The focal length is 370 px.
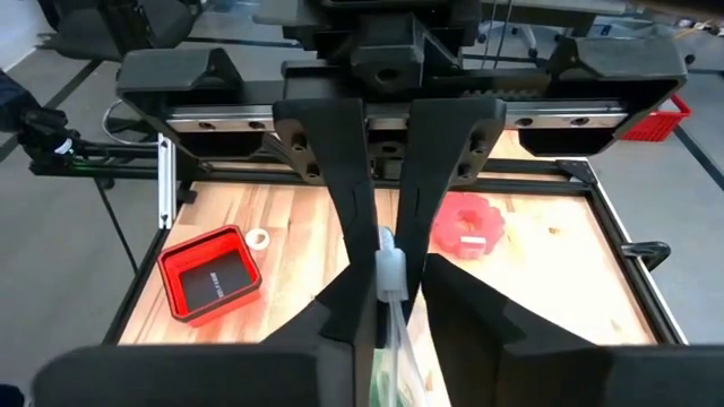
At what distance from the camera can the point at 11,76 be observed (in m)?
2.29

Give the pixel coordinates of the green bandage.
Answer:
(394, 367)

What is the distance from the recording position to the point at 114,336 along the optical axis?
0.47 m

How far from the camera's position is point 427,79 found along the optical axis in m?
0.12

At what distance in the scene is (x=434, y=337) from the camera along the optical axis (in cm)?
9.4

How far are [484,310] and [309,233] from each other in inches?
21.45

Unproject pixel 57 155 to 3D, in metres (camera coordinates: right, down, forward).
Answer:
(-0.558, -0.091, 0.647)

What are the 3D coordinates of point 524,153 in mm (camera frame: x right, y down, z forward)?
(317, -108, 745)

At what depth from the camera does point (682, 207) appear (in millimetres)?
1843

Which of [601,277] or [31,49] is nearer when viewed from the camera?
[601,277]

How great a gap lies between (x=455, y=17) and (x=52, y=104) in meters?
2.77

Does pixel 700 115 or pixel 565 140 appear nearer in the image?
pixel 565 140

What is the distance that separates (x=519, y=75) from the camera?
0.412 ft

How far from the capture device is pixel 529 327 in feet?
0.21

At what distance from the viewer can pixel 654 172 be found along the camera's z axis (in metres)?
2.02

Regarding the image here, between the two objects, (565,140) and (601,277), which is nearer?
(565,140)

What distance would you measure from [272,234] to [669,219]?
2.02 metres

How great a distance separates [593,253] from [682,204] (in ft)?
5.83
